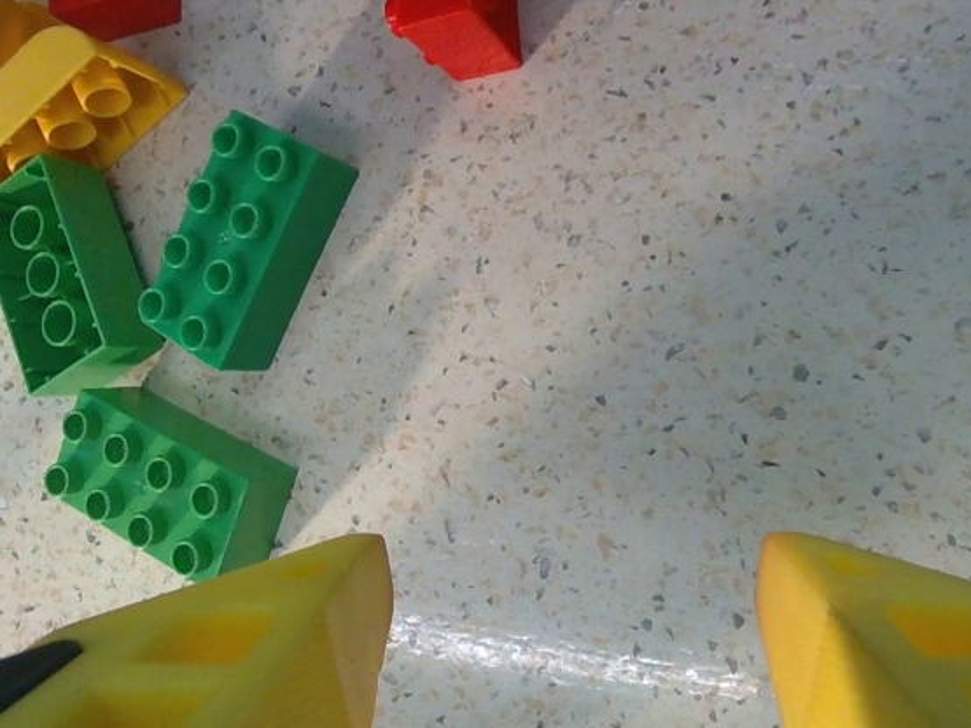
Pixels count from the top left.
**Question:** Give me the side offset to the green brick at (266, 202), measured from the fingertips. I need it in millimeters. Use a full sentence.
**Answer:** To line the gripper up with the green brick at (266, 202), it needs to move 79 millimeters to the left.

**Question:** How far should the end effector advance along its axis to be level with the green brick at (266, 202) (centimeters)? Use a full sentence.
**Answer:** Only counting the approach direction, the green brick at (266, 202) is forward of the fingertip plane by 10 centimeters.

